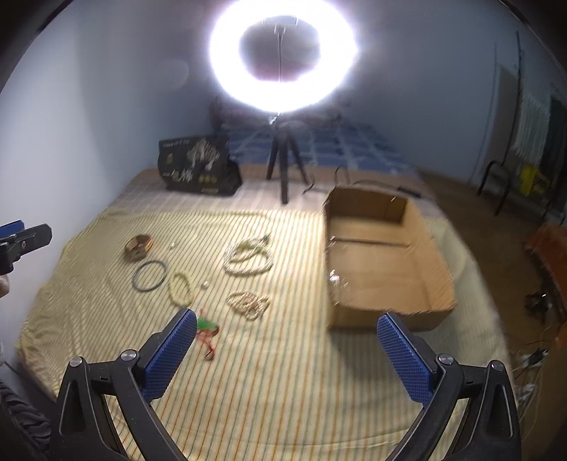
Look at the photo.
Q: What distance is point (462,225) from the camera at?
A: ~1.009 m
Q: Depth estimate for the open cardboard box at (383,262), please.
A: ~0.332 m
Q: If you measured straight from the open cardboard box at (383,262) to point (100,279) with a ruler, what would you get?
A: ~0.518 m
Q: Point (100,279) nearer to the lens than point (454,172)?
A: yes
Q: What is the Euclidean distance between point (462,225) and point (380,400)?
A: ~1.321 m
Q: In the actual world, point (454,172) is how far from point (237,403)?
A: ~2.253 m
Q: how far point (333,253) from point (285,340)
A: ~0.165 m
